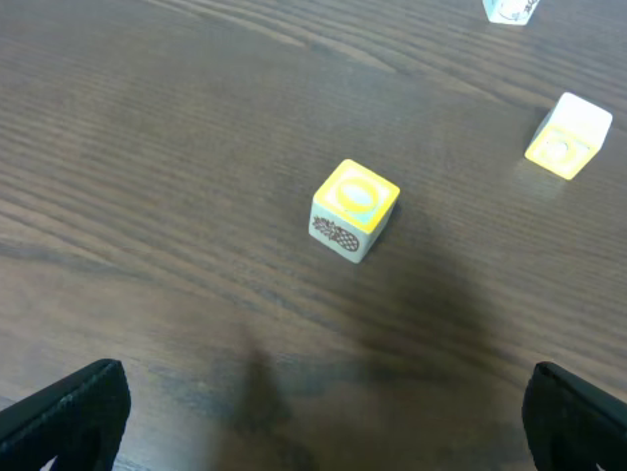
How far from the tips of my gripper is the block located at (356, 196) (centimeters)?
I estimate 10.9 cm.

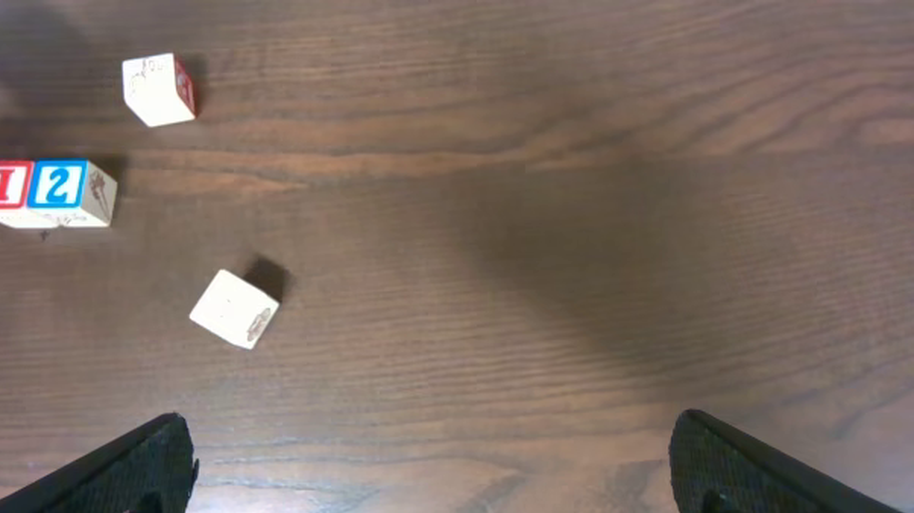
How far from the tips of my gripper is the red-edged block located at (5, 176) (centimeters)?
I estimate 30.6 cm.

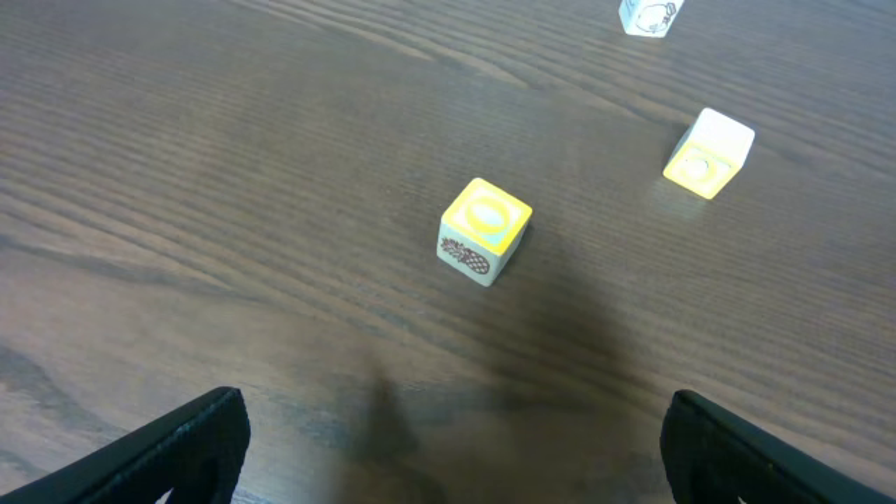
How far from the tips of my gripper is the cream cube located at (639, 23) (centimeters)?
I estimate 32.3 cm.

